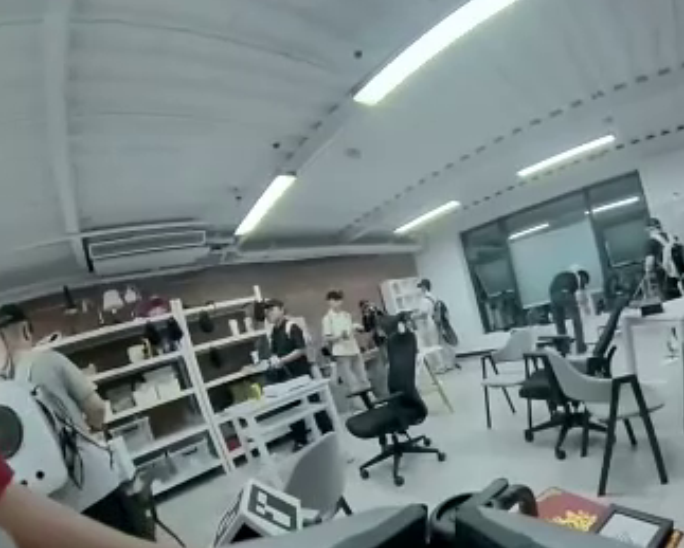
> Find the distance between the spot at pixel (375, 149) and the camera.
3.44 metres
> How far is the spot at pixel (155, 295) from where the picture was taken?
4.09 metres
> Depth estimate for the spot at pixel (579, 240), please.
3.80 metres
